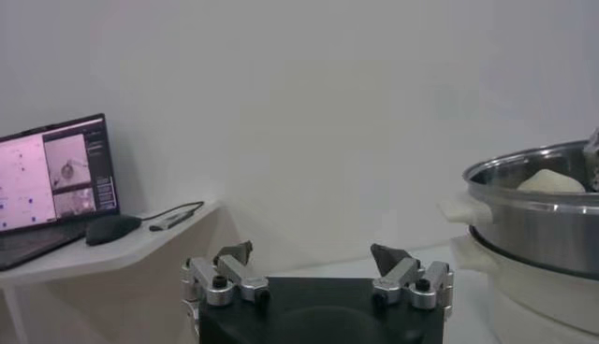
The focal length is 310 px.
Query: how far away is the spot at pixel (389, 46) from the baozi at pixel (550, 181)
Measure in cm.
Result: 41.6 cm
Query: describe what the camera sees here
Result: A gripper's two metal fingers are at the bottom, with an open laptop and mouse on a white shelf to the left, a steamer pot holding a pale bun to the right, and a plain wall behind.
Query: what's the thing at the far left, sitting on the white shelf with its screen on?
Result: a laptop
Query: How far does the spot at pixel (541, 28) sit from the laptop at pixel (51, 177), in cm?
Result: 116.6 cm
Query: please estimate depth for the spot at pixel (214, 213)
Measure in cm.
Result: 76.9 cm
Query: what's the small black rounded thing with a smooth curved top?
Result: It looks like a computer mouse.
